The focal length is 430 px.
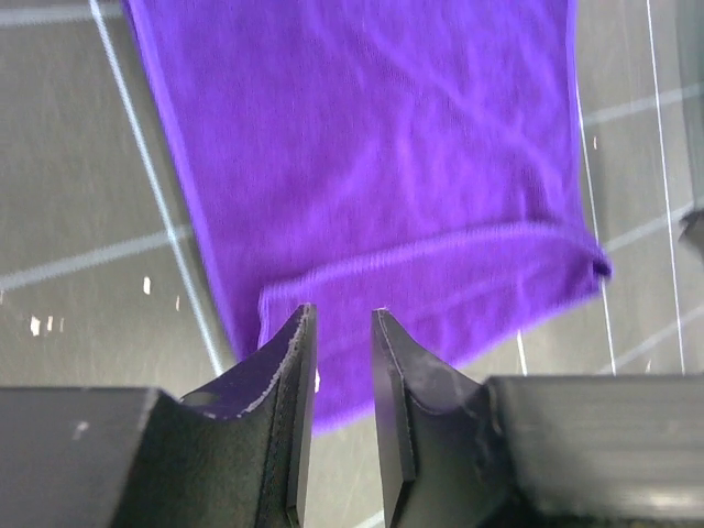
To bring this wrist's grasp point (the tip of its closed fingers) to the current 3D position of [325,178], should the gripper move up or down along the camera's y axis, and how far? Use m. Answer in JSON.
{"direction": "up", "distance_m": 0.069}

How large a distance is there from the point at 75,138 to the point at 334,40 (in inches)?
5.76

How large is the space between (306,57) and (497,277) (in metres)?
0.194

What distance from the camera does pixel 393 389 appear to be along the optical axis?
0.080m

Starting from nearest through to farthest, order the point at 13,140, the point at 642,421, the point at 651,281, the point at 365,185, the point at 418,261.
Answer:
the point at 642,421 < the point at 13,140 < the point at 365,185 < the point at 418,261 < the point at 651,281

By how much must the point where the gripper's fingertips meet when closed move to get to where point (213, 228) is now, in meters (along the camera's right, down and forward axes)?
(-0.069, -0.038, 0.076)

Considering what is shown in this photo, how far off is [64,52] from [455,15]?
8.98 inches

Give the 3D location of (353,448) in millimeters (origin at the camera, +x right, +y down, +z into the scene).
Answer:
(0, 117, 276)

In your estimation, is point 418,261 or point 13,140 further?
point 418,261

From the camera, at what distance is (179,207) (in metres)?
0.220

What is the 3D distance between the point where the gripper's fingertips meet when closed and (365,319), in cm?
12.0

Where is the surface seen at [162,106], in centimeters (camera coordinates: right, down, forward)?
(-9.4, -7.9, 21.0)

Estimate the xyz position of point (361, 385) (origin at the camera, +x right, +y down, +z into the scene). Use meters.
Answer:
(0.005, 0.075, 0.271)

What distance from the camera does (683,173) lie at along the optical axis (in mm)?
410

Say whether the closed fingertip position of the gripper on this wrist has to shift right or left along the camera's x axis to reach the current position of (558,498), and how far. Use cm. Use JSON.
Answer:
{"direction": "right", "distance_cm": 1.7}

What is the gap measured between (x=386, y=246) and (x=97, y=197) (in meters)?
0.159

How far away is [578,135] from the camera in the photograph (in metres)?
0.343

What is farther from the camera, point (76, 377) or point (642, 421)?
point (76, 377)

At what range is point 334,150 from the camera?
0.824ft

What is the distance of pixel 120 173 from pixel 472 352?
0.245m

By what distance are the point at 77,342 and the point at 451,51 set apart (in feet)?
0.908

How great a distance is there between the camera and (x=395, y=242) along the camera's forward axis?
0.273 metres

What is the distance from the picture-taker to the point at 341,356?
0.862 ft

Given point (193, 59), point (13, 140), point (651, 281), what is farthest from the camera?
point (651, 281)

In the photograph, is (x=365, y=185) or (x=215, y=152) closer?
(x=215, y=152)

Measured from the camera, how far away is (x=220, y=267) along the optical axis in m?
0.227

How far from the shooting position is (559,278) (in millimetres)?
340
